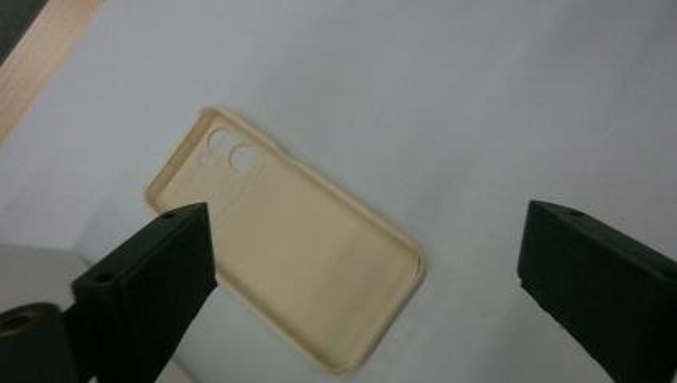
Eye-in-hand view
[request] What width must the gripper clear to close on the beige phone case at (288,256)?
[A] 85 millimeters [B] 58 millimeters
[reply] [A] 85 millimeters
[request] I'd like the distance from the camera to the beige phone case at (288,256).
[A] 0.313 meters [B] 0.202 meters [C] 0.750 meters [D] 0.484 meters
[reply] [B] 0.202 meters
